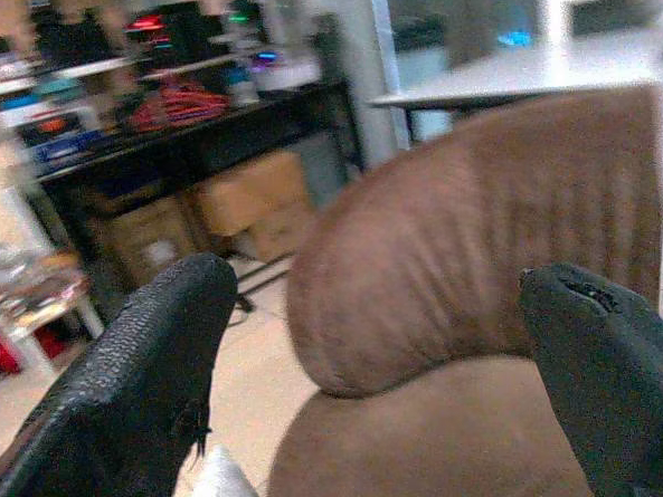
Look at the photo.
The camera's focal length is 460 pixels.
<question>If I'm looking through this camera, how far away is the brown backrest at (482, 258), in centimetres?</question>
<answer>66.9 centimeters</answer>
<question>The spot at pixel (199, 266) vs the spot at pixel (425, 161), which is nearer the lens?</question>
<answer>The spot at pixel (199, 266)</answer>
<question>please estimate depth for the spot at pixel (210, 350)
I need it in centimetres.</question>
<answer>8.5 centimeters</answer>
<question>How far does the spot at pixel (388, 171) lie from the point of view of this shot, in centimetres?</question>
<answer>71.8 centimeters</answer>
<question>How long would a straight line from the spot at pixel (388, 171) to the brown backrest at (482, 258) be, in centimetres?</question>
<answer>19.7 centimeters</answer>
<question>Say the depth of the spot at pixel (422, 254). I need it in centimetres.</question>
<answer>67.6 centimeters</answer>
